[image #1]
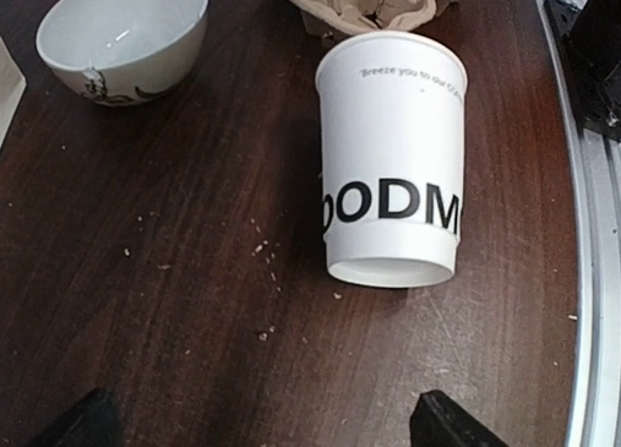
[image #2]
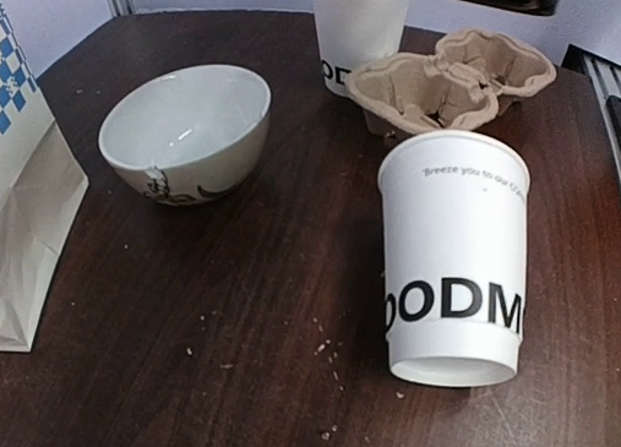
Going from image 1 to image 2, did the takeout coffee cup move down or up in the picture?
Down.
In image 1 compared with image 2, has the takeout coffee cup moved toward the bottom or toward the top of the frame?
Toward the top.
